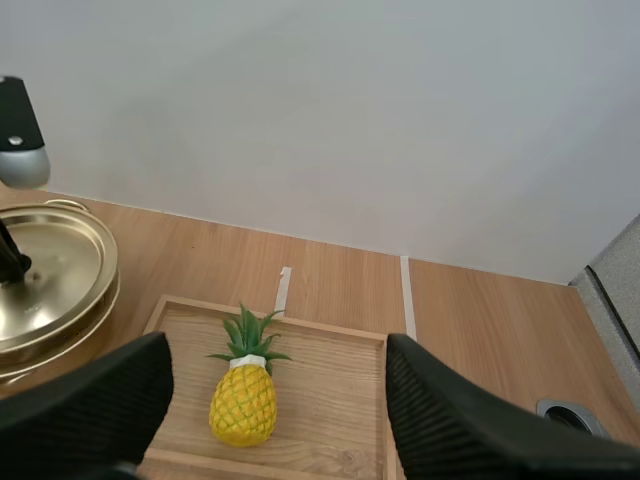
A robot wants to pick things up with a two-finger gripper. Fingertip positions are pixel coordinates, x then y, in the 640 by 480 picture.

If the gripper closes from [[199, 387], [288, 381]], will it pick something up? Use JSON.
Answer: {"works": true}

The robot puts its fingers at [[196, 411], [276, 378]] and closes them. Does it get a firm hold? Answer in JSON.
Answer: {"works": true}

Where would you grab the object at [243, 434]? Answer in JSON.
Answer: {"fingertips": [[207, 355], [286, 400]]}

